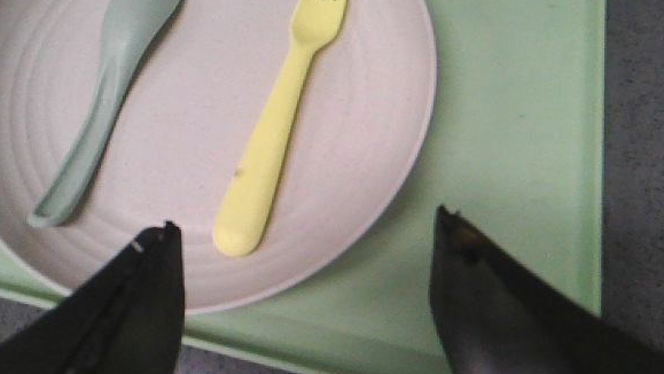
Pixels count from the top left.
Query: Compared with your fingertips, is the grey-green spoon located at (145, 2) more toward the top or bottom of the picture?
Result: Top.
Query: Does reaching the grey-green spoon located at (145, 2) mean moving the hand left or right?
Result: Left.
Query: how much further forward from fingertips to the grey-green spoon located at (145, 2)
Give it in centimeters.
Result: ~19.1cm.
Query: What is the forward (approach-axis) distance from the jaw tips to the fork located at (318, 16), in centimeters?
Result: ~19.1cm.
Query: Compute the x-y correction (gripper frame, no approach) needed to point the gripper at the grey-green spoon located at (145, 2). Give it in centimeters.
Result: 8.0cm left and 2.0cm up.
